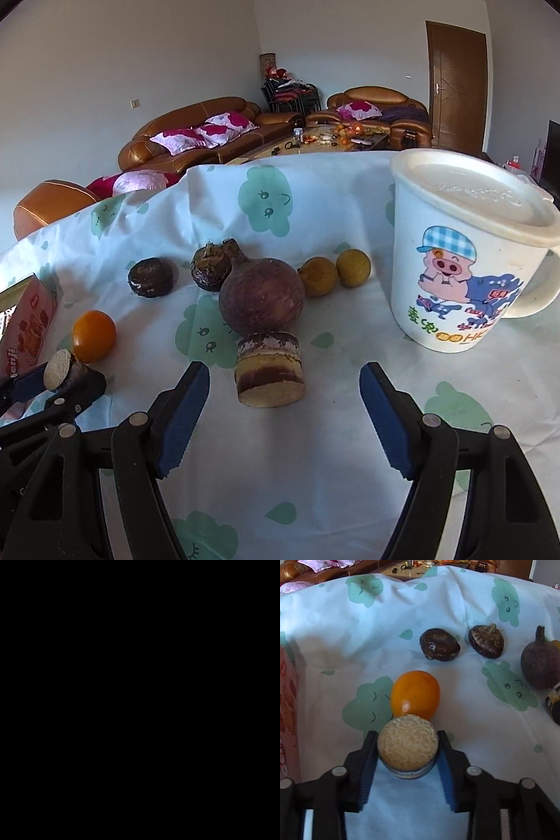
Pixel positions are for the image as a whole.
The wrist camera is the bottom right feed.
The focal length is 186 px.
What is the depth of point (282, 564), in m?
1.580
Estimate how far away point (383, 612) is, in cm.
17.1
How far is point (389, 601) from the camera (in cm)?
17.0
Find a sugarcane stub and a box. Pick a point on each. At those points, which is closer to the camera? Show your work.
Sugarcane stub: pixel (408, 749), depth ≈ 9.6 cm
Box: pixel (282, 713), depth ≈ 11.7 cm
Depths: 9.6 < 11.7
Closer to the camera: sugarcane stub
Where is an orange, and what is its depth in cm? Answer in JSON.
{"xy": [416, 698], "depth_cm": 12.0}
